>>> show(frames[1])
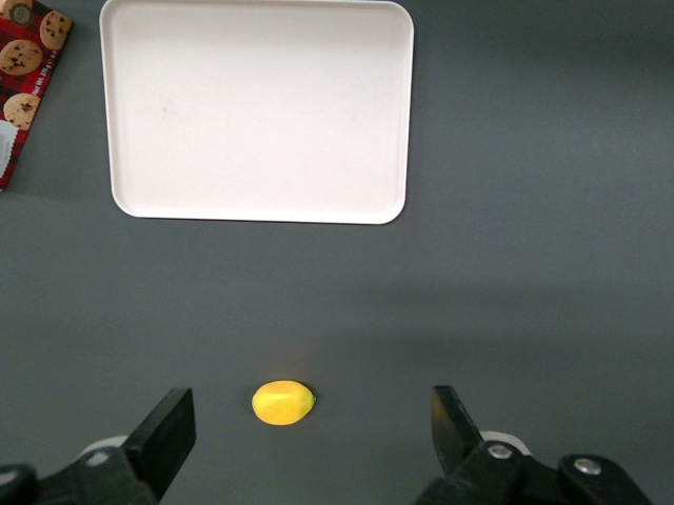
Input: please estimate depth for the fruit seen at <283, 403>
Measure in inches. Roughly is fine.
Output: approximately 21 in
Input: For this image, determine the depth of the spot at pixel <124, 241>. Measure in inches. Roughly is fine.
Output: approximately 21 in
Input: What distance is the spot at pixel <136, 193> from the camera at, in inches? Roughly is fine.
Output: approximately 21 in
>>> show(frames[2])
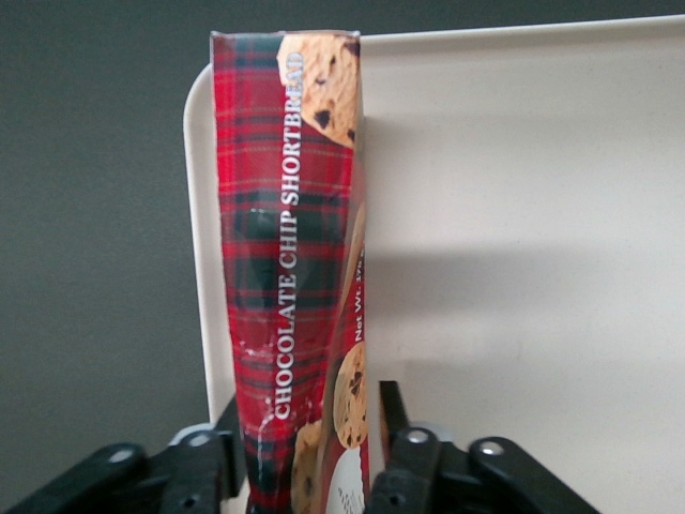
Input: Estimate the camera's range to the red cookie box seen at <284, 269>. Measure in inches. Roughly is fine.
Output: approximately 4 in
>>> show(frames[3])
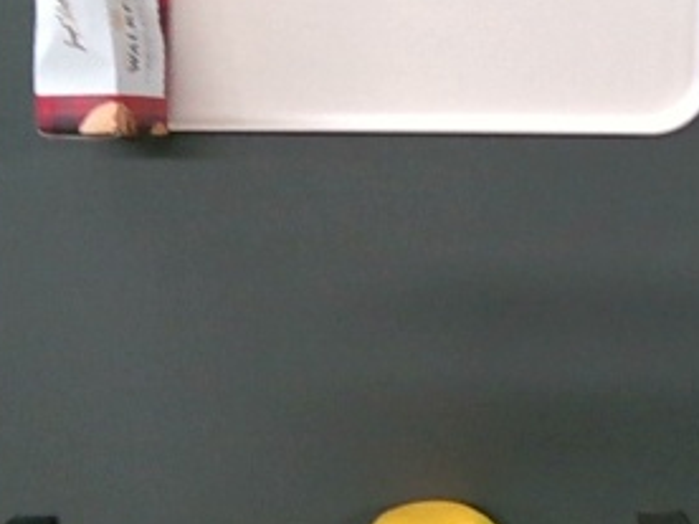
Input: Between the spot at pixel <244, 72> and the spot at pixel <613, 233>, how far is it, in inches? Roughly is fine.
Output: approximately 9 in
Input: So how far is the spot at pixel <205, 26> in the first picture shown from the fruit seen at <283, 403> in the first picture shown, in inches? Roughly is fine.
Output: approximately 19 in
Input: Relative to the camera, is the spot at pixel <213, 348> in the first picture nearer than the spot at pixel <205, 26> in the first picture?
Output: no
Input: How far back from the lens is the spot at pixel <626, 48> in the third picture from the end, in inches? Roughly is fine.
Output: approximately 19 in
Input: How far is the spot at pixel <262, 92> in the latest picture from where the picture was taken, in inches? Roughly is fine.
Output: approximately 22 in
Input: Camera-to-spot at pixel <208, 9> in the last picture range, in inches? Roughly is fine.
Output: approximately 22 in
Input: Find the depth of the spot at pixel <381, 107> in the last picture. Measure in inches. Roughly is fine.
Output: approximately 22 in
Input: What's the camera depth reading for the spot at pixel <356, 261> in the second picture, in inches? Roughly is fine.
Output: approximately 6 in
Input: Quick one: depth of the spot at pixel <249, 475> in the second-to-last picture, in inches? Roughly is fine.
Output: approximately 4 in
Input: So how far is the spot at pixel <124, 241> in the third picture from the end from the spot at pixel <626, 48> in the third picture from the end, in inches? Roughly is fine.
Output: approximately 27 in
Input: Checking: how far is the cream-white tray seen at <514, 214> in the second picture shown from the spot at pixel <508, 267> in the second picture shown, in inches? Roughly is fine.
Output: approximately 1 in
